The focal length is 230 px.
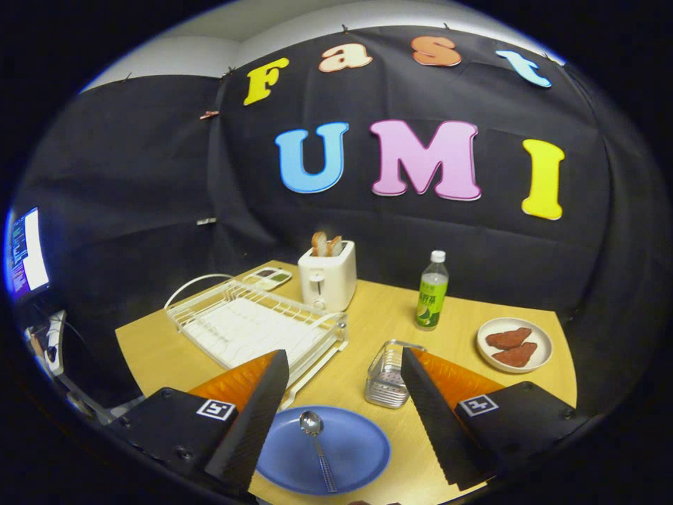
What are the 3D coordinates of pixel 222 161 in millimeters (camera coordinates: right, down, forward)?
(-567, -521, 956)

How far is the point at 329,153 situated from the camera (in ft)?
2.38

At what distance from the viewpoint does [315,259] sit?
0.56m

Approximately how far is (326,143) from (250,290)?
0.60 m

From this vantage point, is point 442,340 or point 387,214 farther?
point 387,214

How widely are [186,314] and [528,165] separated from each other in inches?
45.02

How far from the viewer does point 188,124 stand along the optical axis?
806 mm

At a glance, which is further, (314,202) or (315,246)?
(314,202)

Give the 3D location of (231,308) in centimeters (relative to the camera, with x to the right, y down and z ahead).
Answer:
(-29.5, 17.7, 57.8)

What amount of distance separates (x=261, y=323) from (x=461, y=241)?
63.0cm

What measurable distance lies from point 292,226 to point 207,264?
54.3 centimetres

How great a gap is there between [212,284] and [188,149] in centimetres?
81.1

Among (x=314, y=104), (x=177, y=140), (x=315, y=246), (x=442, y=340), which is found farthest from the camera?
(x=177, y=140)

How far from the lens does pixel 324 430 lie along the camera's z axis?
0.788ft

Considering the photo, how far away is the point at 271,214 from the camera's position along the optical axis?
0.93 meters

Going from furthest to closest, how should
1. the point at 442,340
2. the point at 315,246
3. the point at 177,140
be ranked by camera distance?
1. the point at 177,140
2. the point at 315,246
3. the point at 442,340

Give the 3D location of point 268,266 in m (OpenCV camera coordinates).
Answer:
(-0.282, 0.067, 0.925)

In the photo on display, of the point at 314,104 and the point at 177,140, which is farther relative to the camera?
the point at 177,140

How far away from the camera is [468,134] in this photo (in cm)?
51.3

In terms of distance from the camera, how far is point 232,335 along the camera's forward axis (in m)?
0.47

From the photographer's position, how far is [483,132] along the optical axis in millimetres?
492

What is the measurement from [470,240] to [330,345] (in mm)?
535

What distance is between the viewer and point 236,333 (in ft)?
1.57
